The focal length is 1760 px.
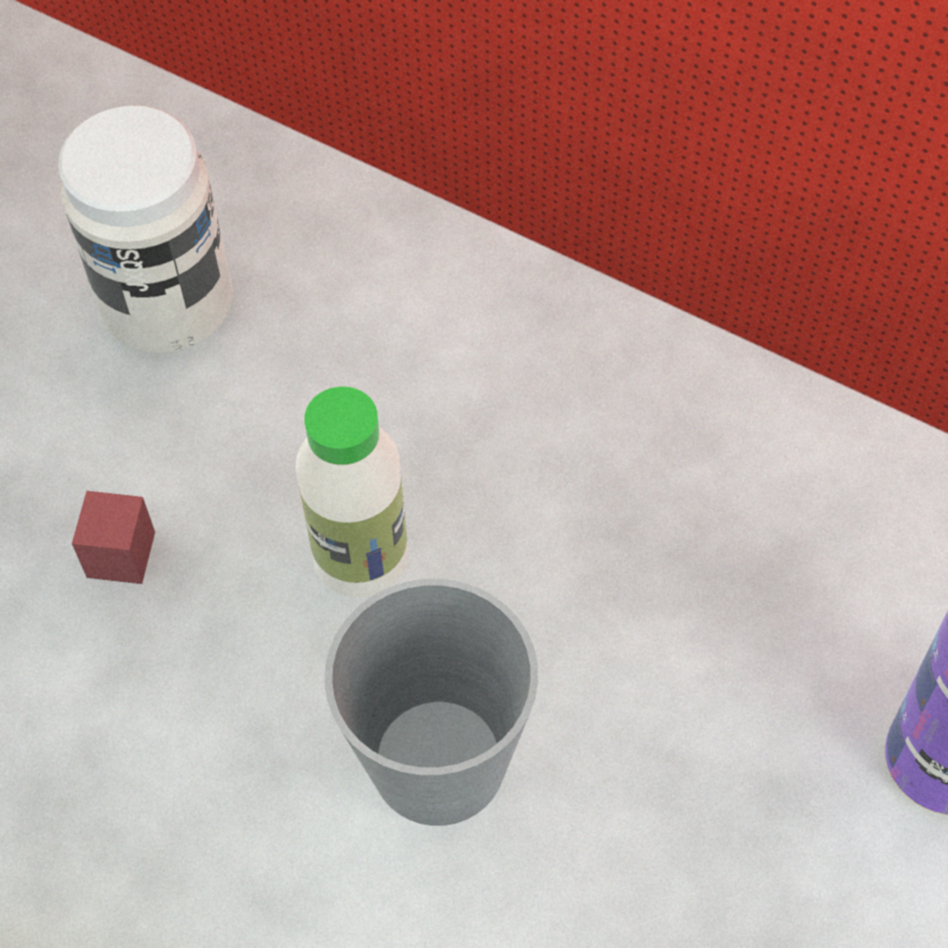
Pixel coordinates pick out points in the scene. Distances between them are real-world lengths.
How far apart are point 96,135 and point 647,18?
0.435m

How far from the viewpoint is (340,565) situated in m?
0.783

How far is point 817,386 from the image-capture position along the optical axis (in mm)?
864

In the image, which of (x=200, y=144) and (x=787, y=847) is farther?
(x=200, y=144)

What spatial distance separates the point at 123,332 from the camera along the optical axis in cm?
86.4

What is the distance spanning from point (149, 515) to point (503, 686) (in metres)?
0.193

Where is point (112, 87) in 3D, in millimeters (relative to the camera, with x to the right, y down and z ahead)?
(-199, -212, 970)

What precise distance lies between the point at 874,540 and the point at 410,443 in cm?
22.4

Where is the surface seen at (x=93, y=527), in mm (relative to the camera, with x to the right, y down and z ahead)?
(-171, 24, 790)

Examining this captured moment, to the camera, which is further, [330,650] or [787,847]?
[787,847]

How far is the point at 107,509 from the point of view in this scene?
2.608 ft

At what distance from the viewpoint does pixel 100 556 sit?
0.793 metres

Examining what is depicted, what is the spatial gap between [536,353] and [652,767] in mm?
223

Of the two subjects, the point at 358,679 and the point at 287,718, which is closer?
the point at 358,679

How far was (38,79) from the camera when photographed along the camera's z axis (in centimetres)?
97.4

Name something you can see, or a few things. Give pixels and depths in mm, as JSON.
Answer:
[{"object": "bottle", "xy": [352, 494], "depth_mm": 732}, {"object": "jar", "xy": [146, 227], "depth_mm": 795}]

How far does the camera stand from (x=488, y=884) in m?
0.739

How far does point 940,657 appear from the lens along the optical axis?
66.6 cm
